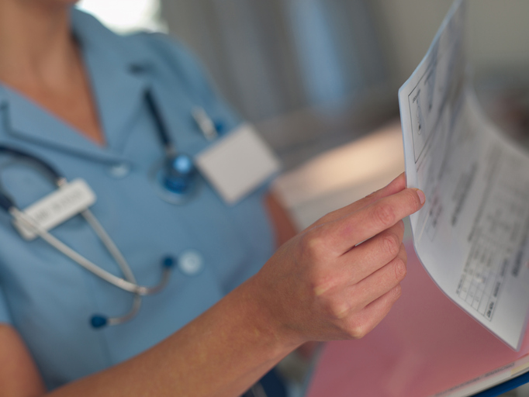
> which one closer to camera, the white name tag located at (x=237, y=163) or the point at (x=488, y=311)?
point at (x=488, y=311)
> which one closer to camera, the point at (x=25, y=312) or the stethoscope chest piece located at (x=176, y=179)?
point at (x=25, y=312)
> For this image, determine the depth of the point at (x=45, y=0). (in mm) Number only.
554
